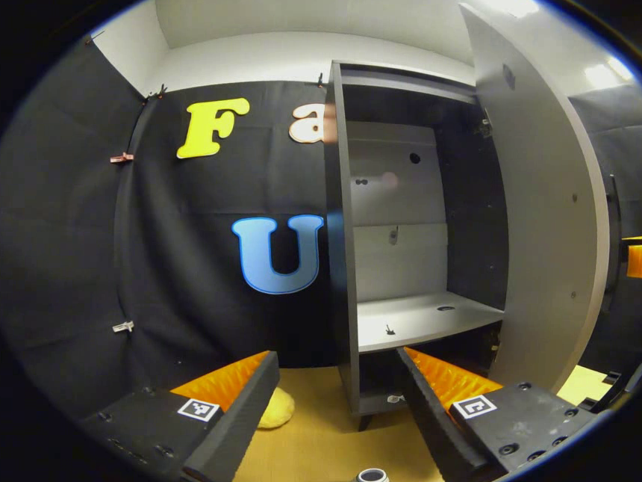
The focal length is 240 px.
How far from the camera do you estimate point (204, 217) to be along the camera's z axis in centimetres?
53.4

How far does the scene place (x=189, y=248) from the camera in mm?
535

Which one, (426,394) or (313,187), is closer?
(426,394)

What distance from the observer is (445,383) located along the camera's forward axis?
83mm

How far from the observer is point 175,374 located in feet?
1.758

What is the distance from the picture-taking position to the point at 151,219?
21.13 inches

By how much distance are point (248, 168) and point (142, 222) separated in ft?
1.187

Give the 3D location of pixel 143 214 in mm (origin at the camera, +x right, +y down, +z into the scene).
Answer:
(-505, -85, 538)

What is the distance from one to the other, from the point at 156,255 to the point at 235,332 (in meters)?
0.315

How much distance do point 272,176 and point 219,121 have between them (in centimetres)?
25.9

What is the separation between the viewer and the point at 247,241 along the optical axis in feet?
1.752

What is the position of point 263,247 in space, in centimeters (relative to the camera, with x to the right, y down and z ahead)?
(-13.1, 1.7, 53.4)

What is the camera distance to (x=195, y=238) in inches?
21.05

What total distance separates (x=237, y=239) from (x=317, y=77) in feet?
1.850

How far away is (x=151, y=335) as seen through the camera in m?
0.540

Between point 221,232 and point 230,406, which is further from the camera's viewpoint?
point 221,232

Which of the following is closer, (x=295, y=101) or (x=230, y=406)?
(x=230, y=406)

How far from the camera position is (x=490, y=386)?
0.223 ft

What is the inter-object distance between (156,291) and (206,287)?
6.86 inches

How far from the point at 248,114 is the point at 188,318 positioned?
629 mm

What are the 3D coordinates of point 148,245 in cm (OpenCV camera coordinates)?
(-48.0, 1.4, 53.7)
